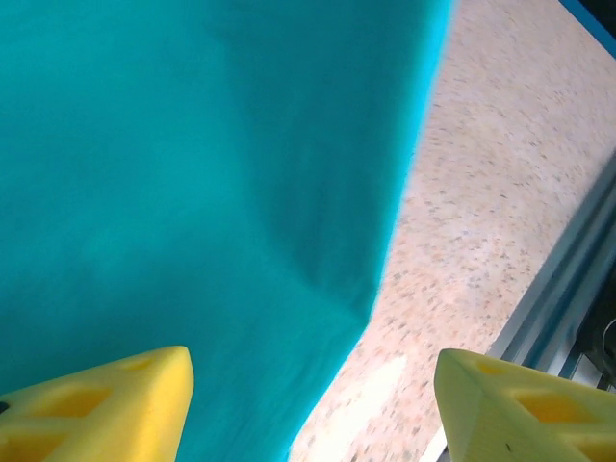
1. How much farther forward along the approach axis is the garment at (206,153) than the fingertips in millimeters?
The garment at (206,153): 156 mm.
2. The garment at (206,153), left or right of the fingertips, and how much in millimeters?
Roughly 66 mm left for the garment at (206,153).
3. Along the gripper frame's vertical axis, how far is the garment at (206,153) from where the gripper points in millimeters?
About 11 mm up.
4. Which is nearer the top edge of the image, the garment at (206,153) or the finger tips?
The garment at (206,153) is closer to the top edge than the finger tips.
